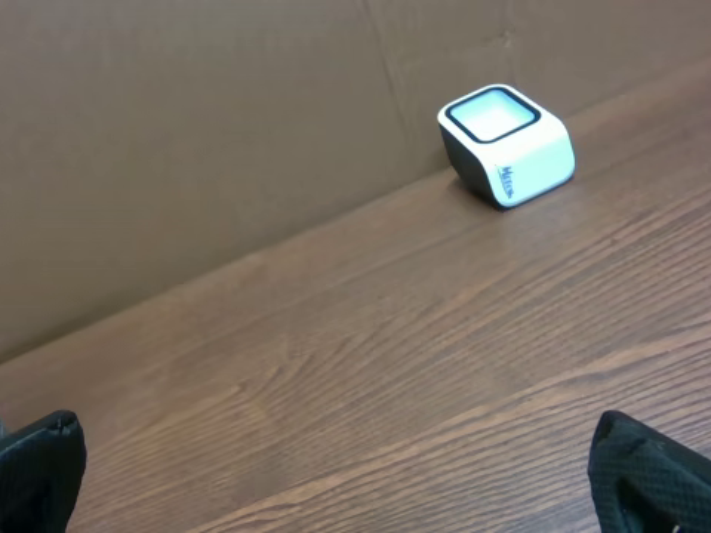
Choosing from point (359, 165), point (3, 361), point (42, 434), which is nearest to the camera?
point (42, 434)

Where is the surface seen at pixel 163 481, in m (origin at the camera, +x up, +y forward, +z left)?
(-0.157, 0.341, 0.140)

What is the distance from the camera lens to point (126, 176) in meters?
0.581

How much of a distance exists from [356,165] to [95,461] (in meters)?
0.432

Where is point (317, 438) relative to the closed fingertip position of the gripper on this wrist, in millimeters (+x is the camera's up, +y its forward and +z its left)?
(-83, 231, 20)

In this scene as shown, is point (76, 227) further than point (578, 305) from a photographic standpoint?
Yes

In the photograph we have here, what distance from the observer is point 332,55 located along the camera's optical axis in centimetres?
55.6

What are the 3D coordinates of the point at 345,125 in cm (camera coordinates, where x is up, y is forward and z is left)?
(17.4, 59.4, 1.3)

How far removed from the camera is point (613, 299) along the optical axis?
13.35 inches

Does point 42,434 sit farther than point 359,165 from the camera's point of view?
No

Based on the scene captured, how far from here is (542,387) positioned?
11.78 inches

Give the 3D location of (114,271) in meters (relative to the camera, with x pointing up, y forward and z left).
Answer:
(-0.007, 0.635, 0.328)

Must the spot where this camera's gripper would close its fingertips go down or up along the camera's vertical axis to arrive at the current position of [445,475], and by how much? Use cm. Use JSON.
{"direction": "down", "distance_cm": 8.3}

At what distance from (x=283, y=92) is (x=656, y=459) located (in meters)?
0.560

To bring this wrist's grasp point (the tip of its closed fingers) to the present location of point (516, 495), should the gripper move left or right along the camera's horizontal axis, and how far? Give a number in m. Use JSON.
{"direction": "right", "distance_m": 0.088}

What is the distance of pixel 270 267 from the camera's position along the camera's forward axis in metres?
0.577

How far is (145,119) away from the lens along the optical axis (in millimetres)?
555

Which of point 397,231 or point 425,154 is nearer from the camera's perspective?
point 397,231

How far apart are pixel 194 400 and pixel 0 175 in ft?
1.313

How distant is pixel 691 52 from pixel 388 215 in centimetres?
43.8

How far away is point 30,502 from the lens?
0.254ft

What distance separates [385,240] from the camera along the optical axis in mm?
527

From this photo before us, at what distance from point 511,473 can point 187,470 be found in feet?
0.738

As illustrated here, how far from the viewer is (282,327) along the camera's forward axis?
45.7 cm

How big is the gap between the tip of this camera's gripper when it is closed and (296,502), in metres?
0.225

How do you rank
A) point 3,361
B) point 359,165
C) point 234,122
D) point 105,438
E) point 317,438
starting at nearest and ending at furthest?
point 317,438, point 105,438, point 234,122, point 359,165, point 3,361

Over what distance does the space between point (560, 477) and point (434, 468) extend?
0.066 m
